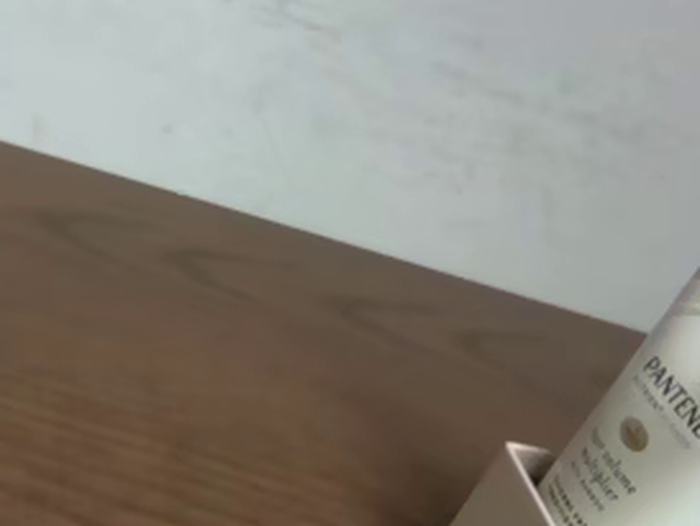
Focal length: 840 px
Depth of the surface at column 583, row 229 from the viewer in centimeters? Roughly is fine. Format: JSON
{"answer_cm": 69}
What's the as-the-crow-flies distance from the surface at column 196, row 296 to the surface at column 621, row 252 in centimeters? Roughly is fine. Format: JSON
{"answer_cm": 36}
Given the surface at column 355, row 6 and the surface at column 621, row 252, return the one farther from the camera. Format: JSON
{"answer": "surface at column 621, row 252"}
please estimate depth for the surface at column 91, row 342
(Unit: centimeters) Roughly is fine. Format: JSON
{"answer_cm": 41}
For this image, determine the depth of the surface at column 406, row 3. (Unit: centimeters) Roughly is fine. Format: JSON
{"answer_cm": 58}
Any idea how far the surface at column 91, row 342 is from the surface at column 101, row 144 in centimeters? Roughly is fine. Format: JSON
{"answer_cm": 22}
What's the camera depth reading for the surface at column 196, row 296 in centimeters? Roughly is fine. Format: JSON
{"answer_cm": 49}
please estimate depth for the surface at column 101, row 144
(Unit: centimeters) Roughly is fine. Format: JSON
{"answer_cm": 59}
